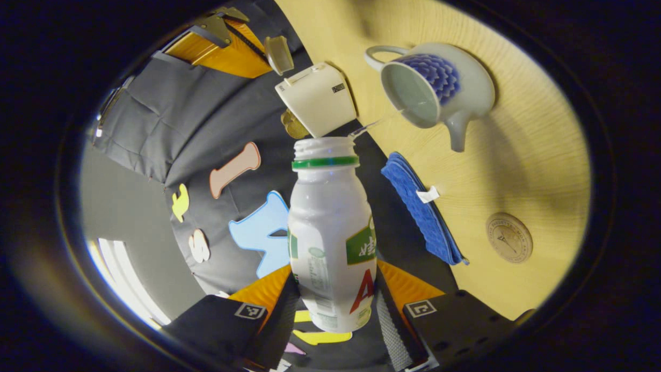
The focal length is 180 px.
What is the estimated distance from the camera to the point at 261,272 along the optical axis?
56.4cm

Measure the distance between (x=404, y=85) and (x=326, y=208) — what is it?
0.375 ft

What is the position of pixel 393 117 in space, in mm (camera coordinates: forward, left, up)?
(292, -122, 151)

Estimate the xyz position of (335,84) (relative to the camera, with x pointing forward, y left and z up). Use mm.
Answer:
(332, -11, 268)

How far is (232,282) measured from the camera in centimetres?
60.5

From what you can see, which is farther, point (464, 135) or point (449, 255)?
point (449, 255)

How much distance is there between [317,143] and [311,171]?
0.67 inches

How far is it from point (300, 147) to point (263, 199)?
1.779ft

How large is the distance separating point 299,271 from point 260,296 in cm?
3.2

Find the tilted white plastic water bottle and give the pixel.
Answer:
(331, 234)

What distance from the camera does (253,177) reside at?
1.956 ft

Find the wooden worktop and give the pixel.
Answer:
(525,170)

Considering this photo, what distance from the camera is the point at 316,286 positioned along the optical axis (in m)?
0.091

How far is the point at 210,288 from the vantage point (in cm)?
65.0

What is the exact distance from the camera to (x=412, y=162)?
1.164 ft

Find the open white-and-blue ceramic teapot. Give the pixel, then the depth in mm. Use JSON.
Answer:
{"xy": [432, 93], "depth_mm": 70}

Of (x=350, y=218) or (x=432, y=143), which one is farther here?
(x=432, y=143)

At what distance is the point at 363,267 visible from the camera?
9.1 cm

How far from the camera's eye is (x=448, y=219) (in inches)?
12.33

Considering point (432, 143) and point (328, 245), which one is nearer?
point (328, 245)
